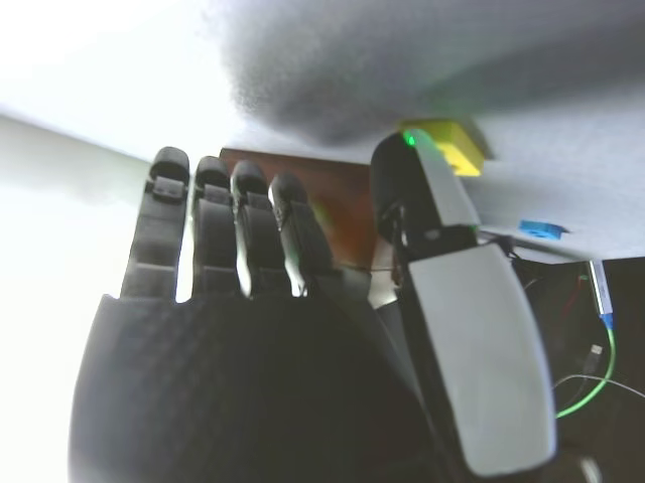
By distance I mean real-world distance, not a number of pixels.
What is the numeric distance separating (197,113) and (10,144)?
0.279 m

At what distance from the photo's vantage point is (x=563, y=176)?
0.149 meters

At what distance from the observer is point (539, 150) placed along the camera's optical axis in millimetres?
126

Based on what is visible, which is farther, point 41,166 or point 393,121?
point 41,166

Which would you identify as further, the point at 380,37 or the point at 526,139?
the point at 526,139

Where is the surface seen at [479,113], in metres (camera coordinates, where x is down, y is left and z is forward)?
(-0.051, -0.054, 0.109)

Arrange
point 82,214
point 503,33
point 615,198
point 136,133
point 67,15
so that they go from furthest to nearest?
1. point 82,214
2. point 136,133
3. point 615,198
4. point 67,15
5. point 503,33

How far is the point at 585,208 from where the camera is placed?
0.646 ft

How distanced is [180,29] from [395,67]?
6.9 cm

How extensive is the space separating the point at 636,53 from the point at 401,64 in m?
0.055

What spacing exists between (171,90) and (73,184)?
12.34 inches

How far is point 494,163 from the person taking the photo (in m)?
0.153

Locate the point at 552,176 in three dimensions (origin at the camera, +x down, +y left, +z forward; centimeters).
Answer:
(-4.1, -11.2, 15.2)

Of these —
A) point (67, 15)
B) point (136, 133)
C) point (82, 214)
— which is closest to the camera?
point (67, 15)

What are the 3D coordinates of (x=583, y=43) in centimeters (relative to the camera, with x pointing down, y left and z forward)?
(-4.8, -5.8, 6.7)

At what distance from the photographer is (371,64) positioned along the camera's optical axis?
0.312 ft

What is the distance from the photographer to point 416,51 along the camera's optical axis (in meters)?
0.084

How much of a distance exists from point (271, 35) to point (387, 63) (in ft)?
0.115

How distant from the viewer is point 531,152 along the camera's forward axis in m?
0.130

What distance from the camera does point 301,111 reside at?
5.62 inches

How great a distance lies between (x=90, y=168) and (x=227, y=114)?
0.314 m

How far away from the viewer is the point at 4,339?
35.0 cm

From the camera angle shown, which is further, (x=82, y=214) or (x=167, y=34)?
(x=82, y=214)
